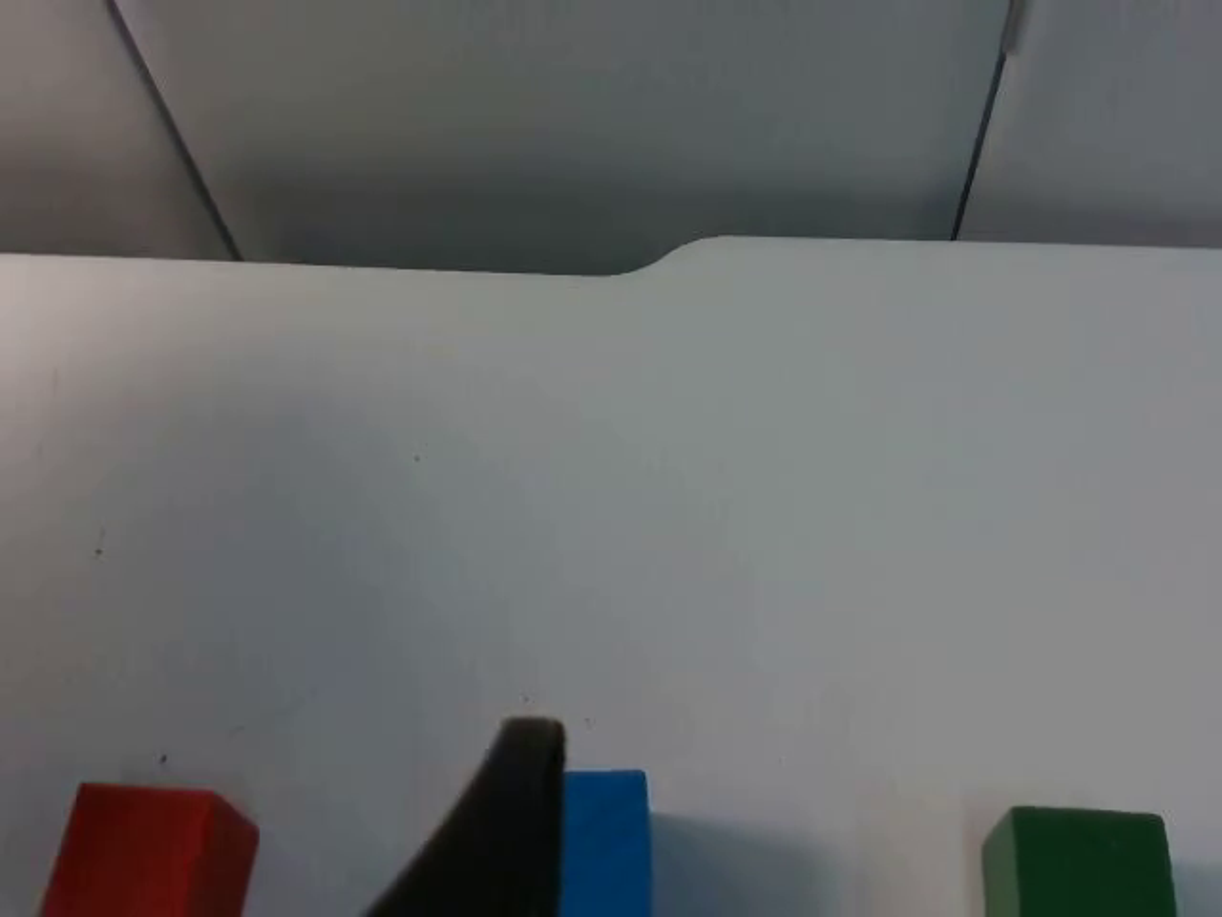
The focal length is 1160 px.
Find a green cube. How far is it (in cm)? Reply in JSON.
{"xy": [1079, 866], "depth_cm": 37.4}
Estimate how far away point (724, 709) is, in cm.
46.2
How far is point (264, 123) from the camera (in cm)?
59.9
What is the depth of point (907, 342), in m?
0.554
